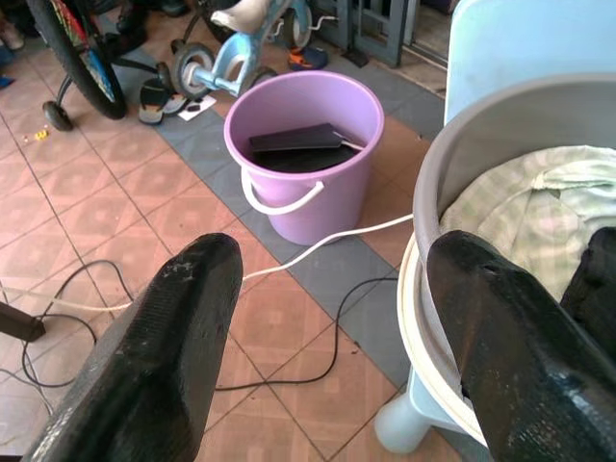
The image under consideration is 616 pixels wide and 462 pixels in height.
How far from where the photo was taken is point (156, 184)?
1089 mm

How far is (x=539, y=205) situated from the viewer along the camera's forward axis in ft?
1.230

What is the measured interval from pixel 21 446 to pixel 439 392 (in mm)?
873

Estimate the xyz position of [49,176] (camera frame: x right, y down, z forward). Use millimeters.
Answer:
(-767, -161, 1135)

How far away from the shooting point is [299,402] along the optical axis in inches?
30.54

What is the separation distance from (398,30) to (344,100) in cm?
46.8

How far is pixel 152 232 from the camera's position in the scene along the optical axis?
100.7cm

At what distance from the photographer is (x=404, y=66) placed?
49.98 inches

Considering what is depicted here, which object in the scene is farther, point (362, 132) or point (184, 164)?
point (184, 164)

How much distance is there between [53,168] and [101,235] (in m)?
0.323

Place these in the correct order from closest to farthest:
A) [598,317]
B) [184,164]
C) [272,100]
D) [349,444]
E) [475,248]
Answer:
[475,248] < [598,317] < [349,444] < [272,100] < [184,164]

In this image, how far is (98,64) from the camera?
45.33 inches

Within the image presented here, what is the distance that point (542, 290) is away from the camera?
0.067 m

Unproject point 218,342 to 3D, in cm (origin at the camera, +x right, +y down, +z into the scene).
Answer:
(-2.0, 2.4, 8.4)

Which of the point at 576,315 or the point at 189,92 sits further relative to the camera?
the point at 189,92

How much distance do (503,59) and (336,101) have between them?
526 millimetres

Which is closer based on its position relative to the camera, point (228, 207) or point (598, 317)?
point (598, 317)

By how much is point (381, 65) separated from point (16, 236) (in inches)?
46.80

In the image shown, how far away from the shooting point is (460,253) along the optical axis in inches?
3.40

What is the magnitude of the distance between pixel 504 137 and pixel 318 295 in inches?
23.14

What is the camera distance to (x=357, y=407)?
765 millimetres

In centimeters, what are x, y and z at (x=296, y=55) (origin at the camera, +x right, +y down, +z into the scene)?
(-4.7, -58.6, 129.3)

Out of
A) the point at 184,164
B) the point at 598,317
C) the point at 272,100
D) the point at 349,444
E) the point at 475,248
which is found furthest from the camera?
the point at 184,164
